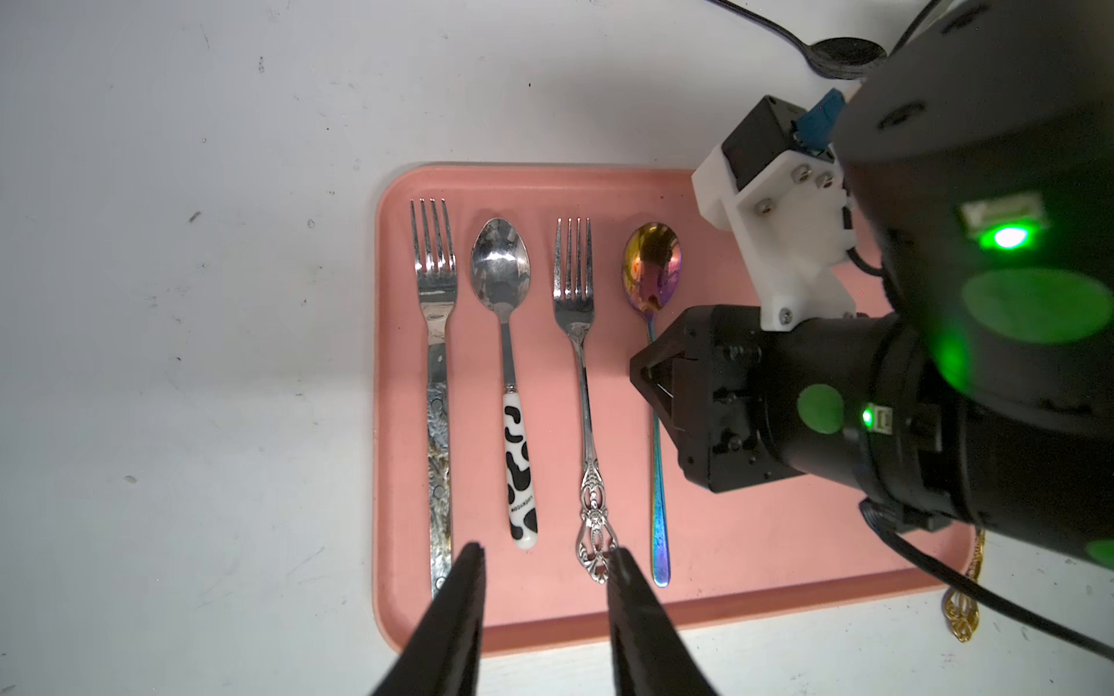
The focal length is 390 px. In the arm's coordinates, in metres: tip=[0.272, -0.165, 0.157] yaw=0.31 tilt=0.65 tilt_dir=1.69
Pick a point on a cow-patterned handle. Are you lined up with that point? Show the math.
Cow-patterned handle: at (519, 464)
Going straight down, the gripper lands at: (517, 474)
Offset right in the picture: about 0.002 m
Offset up in the picture: about 0.005 m
Picture right, in the arm's axes = (cos(yaw), sin(yaw)) = (cos(0.31), sin(0.31)) = (0.952, 0.305)
Picture up, in the arm's axes = (-sin(yaw), cos(yaw)) = (-0.305, 0.952)
Move = offset right * picture right + offset up * picture up = 0.002 * (0.952, 0.305) + 0.005 * (-0.305, 0.952) = (0.000, 0.005) m
Target = tip + move = (0.272, -0.165) + (0.000, 0.005) = (0.272, -0.160) m
Length of the move = sqrt(0.000^2 + 0.005^2) = 0.005 m
Lined up (within 0.02 m)? 0.005 < 0.02, so yes
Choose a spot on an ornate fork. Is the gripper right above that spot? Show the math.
Ornate fork: at (573, 302)
Going straight down, the gripper lands at: (517, 474)
Offset right in the picture: about 0.036 m
Offset up in the picture: about 0.099 m
Picture right, in the arm's axes = (cos(yaw), sin(yaw)) = (cos(0.31), sin(0.31)) = (0.952, 0.305)
Picture up, in the arm's axes = (-sin(yaw), cos(yaw)) = (-0.305, 0.952)
Move = offset right * picture right + offset up * picture up = 0.036 * (0.952, 0.305) + 0.099 * (-0.305, 0.952) = (0.004, 0.105) m
Target = tip + move = (0.272, -0.165) + (0.004, 0.105) = (0.276, -0.060) m
Length of the move = sqrt(0.004^2 + 0.105^2) = 0.105 m
Lined up (within 0.02 m)? 0.105 >= 0.02, so no
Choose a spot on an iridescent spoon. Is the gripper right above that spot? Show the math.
Iridescent spoon: at (651, 265)
Going straight down, the gripper lands at: (517, 474)
Offset right in the picture: about 0.081 m
Offset up in the picture: about 0.117 m
Picture right, in the arm's axes = (cos(yaw), sin(yaw)) = (cos(0.31), sin(0.31)) = (0.952, 0.305)
Picture up, in the arm's axes = (-sin(yaw), cos(yaw)) = (-0.305, 0.952)
Move = offset right * picture right + offset up * picture up = 0.081 * (0.952, 0.305) + 0.117 * (-0.305, 0.952) = (0.041, 0.136) m
Target = tip + move = (0.272, -0.165) + (0.041, 0.136) = (0.313, -0.029) m
Length of the move = sqrt(0.041^2 + 0.136^2) = 0.142 m
Lined up (within 0.02 m)? 0.142 >= 0.02, so no
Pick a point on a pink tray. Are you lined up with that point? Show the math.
Pink tray: at (753, 543)
Going straight down, the gripper lands at: (517, 474)
Offset right in the picture: about 0.152 m
Offset up in the picture: about -0.046 m
Picture right, in the arm's axes = (cos(yaw), sin(yaw)) = (cos(0.31), sin(0.31)) = (0.952, 0.305)
Picture up, in the arm's axes = (-sin(yaw), cos(yaw)) = (-0.305, 0.952)
Move = offset right * picture right + offset up * picture up = 0.152 * (0.952, 0.305) + (-0.046) * (-0.305, 0.952) = (0.159, 0.003) m
Target = tip + move = (0.272, -0.165) + (0.159, 0.003) = (0.431, -0.162) m
Length of the move = sqrt(0.159^2 + 0.003^2) = 0.159 m
Lined up (within 0.02 m)? 0.159 >= 0.02, so no
